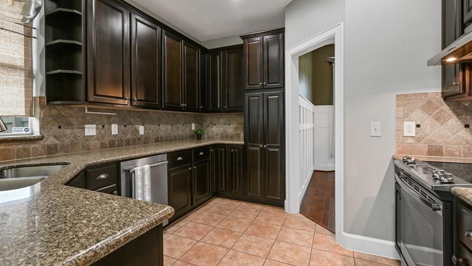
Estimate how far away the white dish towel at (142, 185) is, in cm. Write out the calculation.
Edge pixels: (145, 164), (146, 201)
Real span ≈ 37.8 cm
Span in the image = √((146 - 145)² + (201 - 164)²) = 37 px
Focal length ≈ 240 px
Distance = focal length × real span / span in the image = 240 × 37.8 / 37 = 245.2 cm
